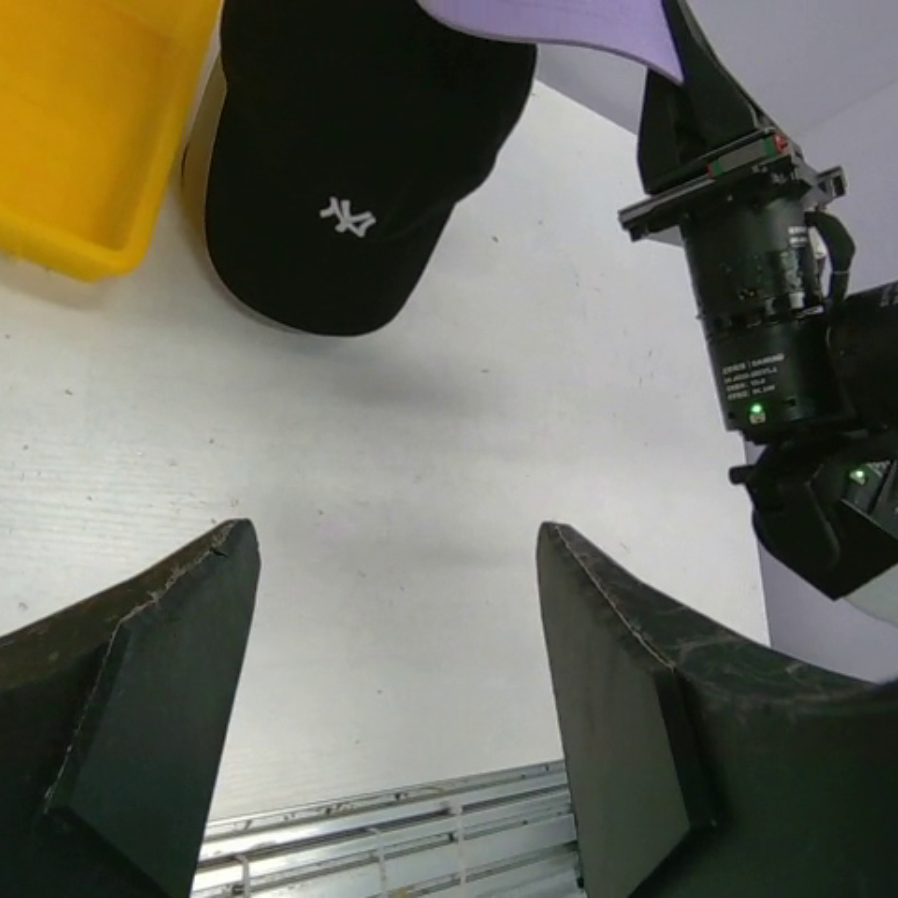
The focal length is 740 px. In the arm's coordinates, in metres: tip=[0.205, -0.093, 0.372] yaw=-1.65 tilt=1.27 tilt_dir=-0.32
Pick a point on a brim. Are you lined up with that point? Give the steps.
Brim: pixel (326, 281)
Where the gripper would land if lowered straight down: (44, 630)
Offset right in the image ≈ 0.127 m
Offset up in the image ≈ 0.236 m
Image right, in the arm's axes = (cos(yaw), sin(yaw)) = (cos(-1.65), sin(-1.65)) = (-0.079, -0.997)
Image up, in the arm's axes = (-sin(yaw), cos(yaw)) = (0.997, -0.079)
Move = offset right × image right + offset up × image up = 0.127 × (-0.079, -0.997) + 0.236 × (0.997, -0.079) = (0.225, -0.145) m
Goal = tip + move = (0.205, -0.093) + (0.225, -0.145) = (0.430, -0.238) m
Length of the move = √(0.225² + (-0.145)²) = 0.268 m
Lined up (within 0.02 m)? 0.268 ≥ 0.02, so no
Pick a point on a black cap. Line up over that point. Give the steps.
Black cap: pixel (367, 113)
Where the gripper would land if lowered straight down: (44, 630)
Offset right in the image ≈ 0.079 m
Offset up in the image ≈ 0.260 m
Image right, in the arm's axes = (cos(yaw), sin(yaw)) = (cos(-1.65), sin(-1.65)) = (-0.079, -0.997)
Image up, in the arm's axes = (-sin(yaw), cos(yaw)) = (0.997, -0.079)
Move = offset right × image right + offset up × image up = 0.079 × (-0.079, -0.997) + 0.260 × (0.997, -0.079) = (0.253, -0.099) m
Goal = tip + move = (0.205, -0.093) + (0.253, -0.099) = (0.458, -0.192) m
Length of the move = √(0.253² + (-0.099)²) = 0.272 m
Lined up before moving (within 0.02 m)? 0.272 ≥ 0.02, so no
